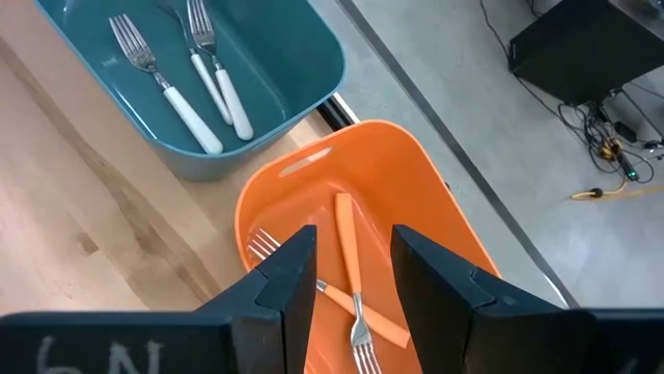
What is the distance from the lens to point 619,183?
7.175ft

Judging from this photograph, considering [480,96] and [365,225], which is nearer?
[365,225]

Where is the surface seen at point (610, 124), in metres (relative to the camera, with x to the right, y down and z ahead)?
(1.958, -0.435, 2.353)

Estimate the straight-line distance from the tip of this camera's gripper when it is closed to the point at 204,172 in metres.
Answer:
0.22

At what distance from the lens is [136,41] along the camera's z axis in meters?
0.35

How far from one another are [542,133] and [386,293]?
6.868ft

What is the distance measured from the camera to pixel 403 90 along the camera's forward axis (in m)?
1.70

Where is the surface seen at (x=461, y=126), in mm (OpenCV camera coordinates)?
(685, -316, 1784)

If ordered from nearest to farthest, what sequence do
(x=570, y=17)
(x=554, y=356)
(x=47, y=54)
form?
(x=554, y=356)
(x=47, y=54)
(x=570, y=17)

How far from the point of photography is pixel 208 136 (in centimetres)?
34.9

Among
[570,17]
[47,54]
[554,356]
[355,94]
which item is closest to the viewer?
[554,356]

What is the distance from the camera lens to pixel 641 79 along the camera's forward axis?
267.1 centimetres

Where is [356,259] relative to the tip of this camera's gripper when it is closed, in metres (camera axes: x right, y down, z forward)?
(0.018, 0.062, 0.269)

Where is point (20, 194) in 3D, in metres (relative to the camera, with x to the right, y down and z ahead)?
(-0.262, 0.007, 0.284)

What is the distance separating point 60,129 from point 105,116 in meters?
0.04

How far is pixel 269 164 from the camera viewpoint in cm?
25.3

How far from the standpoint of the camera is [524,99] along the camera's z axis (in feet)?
6.81

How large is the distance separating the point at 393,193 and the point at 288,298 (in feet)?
1.02

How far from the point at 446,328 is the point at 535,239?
6.473 feet

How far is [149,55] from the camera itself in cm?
35.5

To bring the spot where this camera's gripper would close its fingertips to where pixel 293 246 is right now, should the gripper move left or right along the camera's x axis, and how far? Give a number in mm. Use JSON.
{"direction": "left", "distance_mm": 20}

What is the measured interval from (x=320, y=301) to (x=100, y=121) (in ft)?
0.92

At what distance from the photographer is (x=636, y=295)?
74.92 inches

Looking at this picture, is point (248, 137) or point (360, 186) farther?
point (360, 186)

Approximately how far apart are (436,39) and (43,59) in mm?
1958

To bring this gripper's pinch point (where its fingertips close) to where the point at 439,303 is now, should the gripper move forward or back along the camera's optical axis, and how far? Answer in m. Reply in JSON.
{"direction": "back", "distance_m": 0.034}

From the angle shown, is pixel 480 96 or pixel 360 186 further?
pixel 480 96
